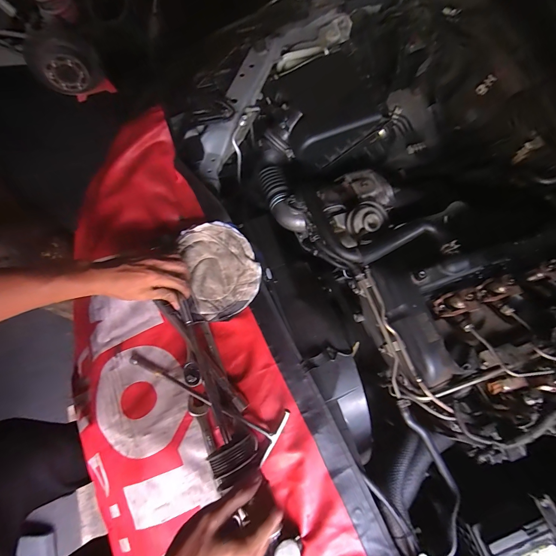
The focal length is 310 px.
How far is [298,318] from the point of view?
0.54 metres

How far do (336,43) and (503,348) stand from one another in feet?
2.55

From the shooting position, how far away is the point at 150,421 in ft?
1.58

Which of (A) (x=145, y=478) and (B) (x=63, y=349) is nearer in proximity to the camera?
(A) (x=145, y=478)

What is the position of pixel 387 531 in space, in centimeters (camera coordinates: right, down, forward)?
(16.0, 37.1, 44.6)

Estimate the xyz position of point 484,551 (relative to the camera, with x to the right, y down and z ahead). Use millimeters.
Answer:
(325, 430, 478)

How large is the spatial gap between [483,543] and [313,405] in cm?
34.8

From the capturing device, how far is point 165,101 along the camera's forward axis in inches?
27.23

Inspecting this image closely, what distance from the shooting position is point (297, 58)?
76.9 centimetres

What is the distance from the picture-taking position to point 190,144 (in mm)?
645

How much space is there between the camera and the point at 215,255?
1.855ft

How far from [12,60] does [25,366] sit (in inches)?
56.96

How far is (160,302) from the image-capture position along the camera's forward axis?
1.741 feet

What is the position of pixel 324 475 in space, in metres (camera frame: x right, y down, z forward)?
(0.069, 0.294, 0.453)

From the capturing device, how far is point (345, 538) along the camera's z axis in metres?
0.43

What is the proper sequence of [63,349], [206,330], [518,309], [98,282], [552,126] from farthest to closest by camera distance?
[63,349] > [552,126] > [518,309] > [206,330] > [98,282]

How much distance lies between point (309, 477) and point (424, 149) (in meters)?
0.94

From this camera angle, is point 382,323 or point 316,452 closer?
point 316,452

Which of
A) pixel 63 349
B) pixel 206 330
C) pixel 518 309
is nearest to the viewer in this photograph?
pixel 206 330

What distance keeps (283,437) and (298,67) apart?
2.695 ft

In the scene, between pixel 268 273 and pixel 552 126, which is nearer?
pixel 268 273

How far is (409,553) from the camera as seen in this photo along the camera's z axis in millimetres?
438

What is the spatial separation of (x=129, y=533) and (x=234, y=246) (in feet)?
1.60
